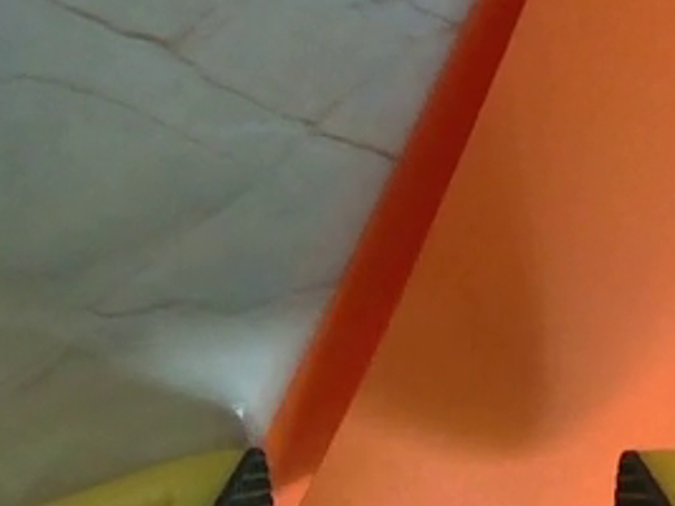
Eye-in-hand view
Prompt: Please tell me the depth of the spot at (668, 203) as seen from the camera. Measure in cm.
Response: 11.1 cm

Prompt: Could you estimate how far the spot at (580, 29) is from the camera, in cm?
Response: 8.8 cm

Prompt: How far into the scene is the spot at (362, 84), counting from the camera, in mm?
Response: 79 mm

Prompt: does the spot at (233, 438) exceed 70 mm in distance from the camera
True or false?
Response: true

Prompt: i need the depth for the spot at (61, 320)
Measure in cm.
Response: 7.7 cm

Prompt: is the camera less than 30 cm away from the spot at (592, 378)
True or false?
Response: true

